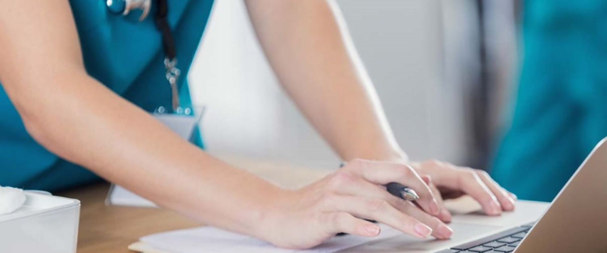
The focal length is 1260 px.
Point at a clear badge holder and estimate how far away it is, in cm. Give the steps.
Position in the image: (179, 128)
Endpoints: (119, 205), (193, 107)
Size in the image = √((193 - 119)² + (205 - 107)²) = 123 px
Physical size ≈ 10.5 cm
Distance = focal length · physical size / size in the image = 1260 · 10.5 / 123 = 107.6 cm
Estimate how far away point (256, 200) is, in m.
0.88
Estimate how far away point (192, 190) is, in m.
0.89
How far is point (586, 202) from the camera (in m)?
0.77
